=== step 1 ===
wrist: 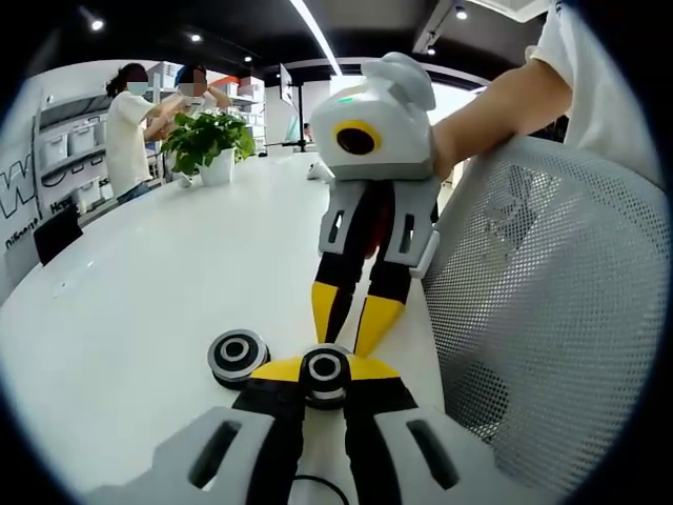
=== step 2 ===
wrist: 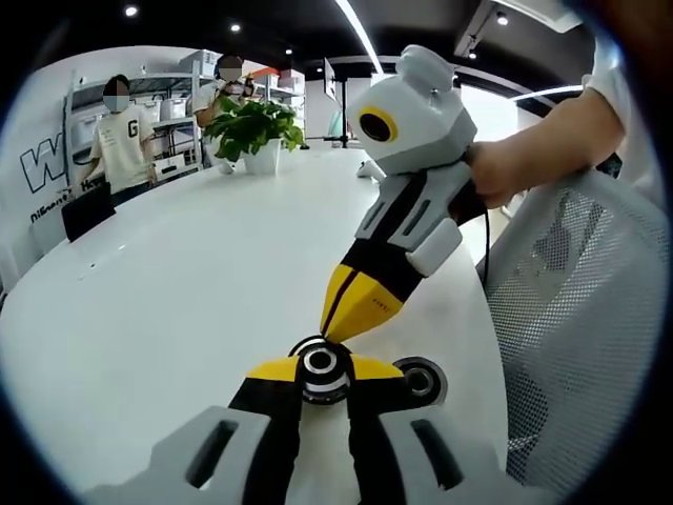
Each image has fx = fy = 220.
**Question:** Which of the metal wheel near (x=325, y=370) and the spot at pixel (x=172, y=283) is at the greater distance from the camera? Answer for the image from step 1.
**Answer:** The spot at pixel (x=172, y=283)

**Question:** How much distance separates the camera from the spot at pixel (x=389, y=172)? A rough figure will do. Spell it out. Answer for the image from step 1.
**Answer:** Fourteen centimetres

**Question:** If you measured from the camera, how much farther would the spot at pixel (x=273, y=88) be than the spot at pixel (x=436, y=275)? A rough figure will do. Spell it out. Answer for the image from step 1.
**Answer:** Four hundred nineteen centimetres

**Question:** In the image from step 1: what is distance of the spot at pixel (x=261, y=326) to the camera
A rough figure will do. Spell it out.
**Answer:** Seventeen centimetres

